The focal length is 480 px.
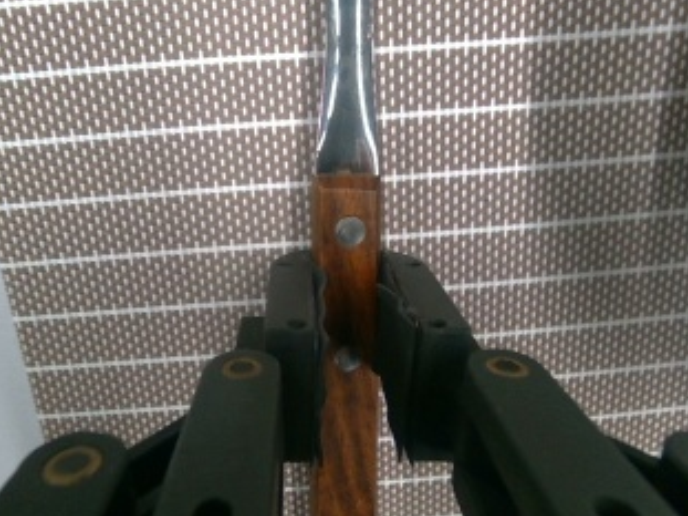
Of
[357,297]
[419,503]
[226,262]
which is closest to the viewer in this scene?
[357,297]

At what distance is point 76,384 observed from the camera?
0.11 m

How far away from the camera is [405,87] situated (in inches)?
3.95

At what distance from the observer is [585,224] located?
0.11 metres

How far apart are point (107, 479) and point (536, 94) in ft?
0.34

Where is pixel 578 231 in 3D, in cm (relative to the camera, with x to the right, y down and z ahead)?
(5.3, -0.6, 11.4)

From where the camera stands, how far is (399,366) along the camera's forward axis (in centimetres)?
7.7

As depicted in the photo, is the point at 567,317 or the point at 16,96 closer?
the point at 16,96

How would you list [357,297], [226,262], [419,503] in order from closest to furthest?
[357,297] → [226,262] → [419,503]

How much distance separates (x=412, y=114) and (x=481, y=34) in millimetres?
20

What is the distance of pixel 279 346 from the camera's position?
0.07 m

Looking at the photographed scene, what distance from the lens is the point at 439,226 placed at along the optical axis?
4.33 inches

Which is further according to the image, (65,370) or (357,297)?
(65,370)

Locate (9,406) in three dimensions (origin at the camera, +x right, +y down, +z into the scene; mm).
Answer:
(-82, 36, 110)

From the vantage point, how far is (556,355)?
0.12 metres

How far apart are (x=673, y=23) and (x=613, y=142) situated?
25 millimetres

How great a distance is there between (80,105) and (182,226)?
32mm

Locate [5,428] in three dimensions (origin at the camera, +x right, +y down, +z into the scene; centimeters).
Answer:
(-8.4, 4.3, 11.2)

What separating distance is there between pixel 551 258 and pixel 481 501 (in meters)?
0.07

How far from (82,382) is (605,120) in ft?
0.43

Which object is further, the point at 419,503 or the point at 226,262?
the point at 419,503

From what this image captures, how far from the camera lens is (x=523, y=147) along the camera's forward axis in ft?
0.35

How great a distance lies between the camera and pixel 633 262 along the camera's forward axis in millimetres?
118
